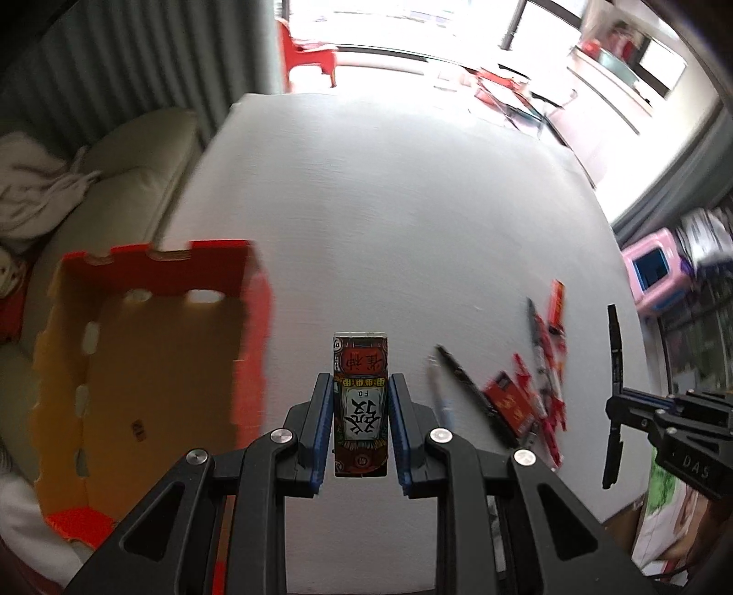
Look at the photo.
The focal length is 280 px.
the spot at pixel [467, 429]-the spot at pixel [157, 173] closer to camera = The spot at pixel [467, 429].
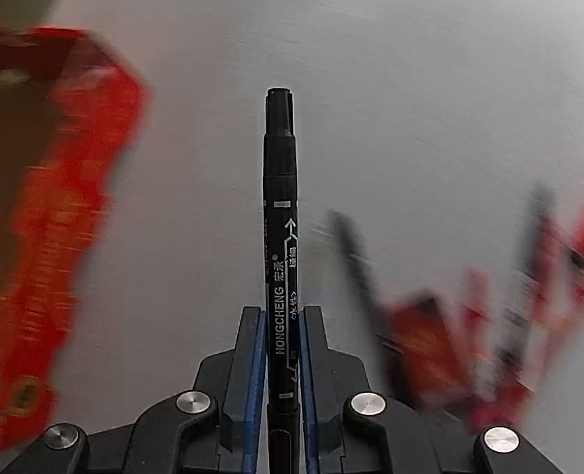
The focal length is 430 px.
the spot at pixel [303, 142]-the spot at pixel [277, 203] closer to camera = The spot at pixel [277, 203].
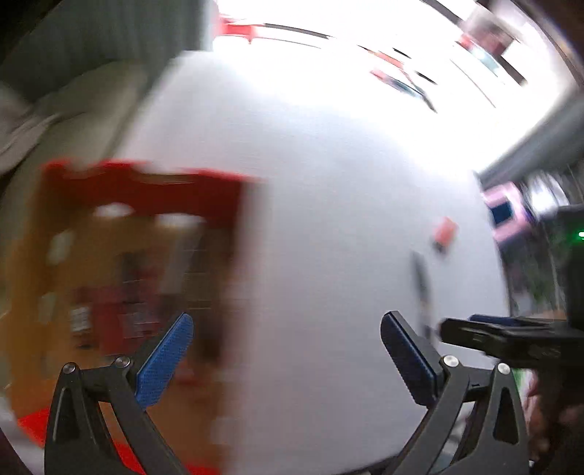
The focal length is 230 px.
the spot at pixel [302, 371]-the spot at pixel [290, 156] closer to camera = The spot at pixel [302, 371].
